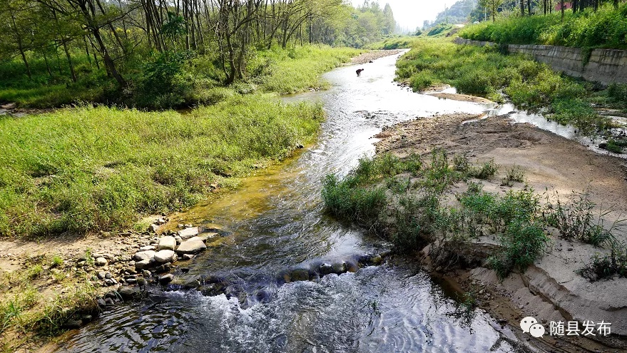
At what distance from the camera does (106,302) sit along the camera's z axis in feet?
19.0

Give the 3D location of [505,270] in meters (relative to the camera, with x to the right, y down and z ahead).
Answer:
(3.19, 1.57, 5.44)

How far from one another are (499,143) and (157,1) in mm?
32095

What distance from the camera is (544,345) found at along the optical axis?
4.41 metres

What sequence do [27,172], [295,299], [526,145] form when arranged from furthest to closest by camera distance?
1. [526,145]
2. [27,172]
3. [295,299]

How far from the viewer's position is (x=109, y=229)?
7.52 meters

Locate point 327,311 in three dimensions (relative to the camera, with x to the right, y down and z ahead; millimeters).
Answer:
(226, 2273, 5474)

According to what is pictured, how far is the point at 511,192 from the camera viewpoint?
22.4ft

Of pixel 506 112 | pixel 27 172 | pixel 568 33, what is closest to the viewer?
pixel 27 172

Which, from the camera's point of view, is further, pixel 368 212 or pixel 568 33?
pixel 568 33

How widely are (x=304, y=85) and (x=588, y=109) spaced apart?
19.1 meters

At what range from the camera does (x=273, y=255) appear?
7001mm

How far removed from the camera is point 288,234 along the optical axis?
775 centimetres

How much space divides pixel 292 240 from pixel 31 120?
14.1 metres

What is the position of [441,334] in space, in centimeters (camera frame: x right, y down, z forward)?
(191, 236, 488)

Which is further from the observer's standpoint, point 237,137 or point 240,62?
point 240,62

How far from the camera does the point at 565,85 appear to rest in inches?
662

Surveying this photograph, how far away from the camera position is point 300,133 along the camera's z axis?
14.3 meters

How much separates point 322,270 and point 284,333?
1.63 meters

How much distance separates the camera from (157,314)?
5591mm

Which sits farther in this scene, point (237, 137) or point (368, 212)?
point (237, 137)

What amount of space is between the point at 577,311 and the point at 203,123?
13.5 m

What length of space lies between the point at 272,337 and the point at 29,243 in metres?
5.89
